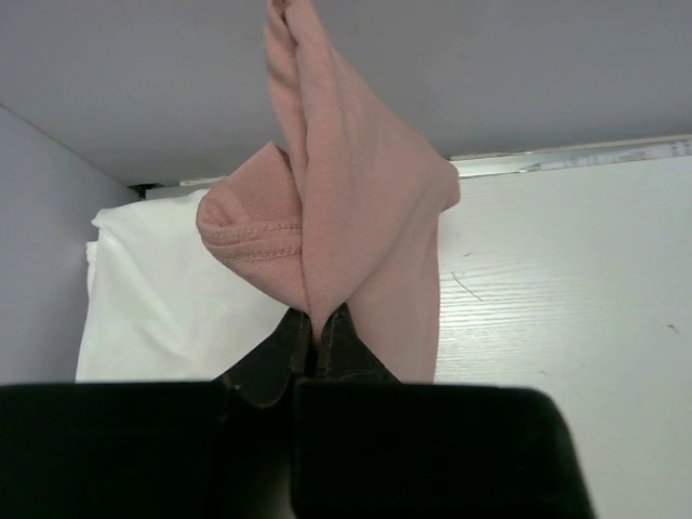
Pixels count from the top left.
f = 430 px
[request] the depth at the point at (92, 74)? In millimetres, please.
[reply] Roughly 303 millimeters from the viewpoint.
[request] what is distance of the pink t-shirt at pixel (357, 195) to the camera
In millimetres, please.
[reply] I'd estimate 141 millimeters.
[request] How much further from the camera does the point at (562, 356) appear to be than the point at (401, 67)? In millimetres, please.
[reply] 77 millimeters behind.
